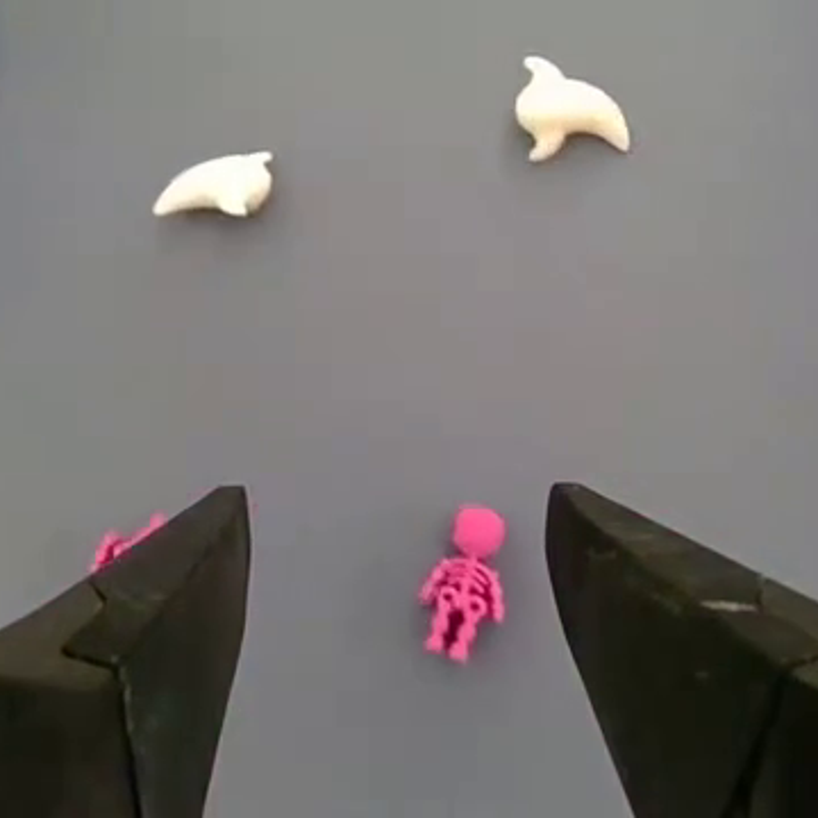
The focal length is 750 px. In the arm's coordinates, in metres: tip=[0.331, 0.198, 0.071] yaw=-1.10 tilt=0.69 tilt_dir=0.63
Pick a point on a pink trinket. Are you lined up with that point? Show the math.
Pink trinket: at (460, 591)
Going straight down, the gripper lands at: (415, 581)
Gap right in the image ≈ 0.010 m
Gap up in the image ≈ -0.004 m
Image right, in the arm's axes = (cos(yaw), sin(yaw)) = (cos(-1.10), sin(-1.10)) = (0.454, -0.891)
Image up, in the arm's axes = (-sin(yaw), cos(yaw)) = (0.891, 0.454)
Move = gap right × image right + gap up × image up = 0.010 × (0.454, -0.891) + (-0.004) × (0.891, 0.454) = (0.001, -0.011) m
Target = tip + move = (0.331, 0.198) + (0.001, -0.011) = (0.332, 0.187) m
Length of the move = √(0.001² + (-0.011)²) = 0.011 m
Lined up (within 0.02 m)? 0.011 < 0.02, so yes
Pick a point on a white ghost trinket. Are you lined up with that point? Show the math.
White ghost trinket: at (562, 105)
Going straight down, the gripper lands at: (415, 581)
Gap right in the image ≈ 0.043 m
Gap up in the image ≈ 0.122 m
Image right, in the arm's axes = (cos(yaw), sin(yaw)) = (cos(-1.10), sin(-1.10)) = (0.454, -0.891)
Image up, in the arm's axes = (-sin(yaw), cos(yaw)) = (0.891, 0.454)
Move = gap right × image right + gap up × image up = 0.043 × (0.454, -0.891) + 0.122 × (0.891, 0.454) = (0.128, 0.017) m
Target = tip + move = (0.331, 0.198) + (0.128, 0.017) = (0.459, 0.215) m
Length of the move = √(0.128² + 0.017²) = 0.129 m
Lined up (within 0.02 m)? 0.129 ≥ 0.02, so no
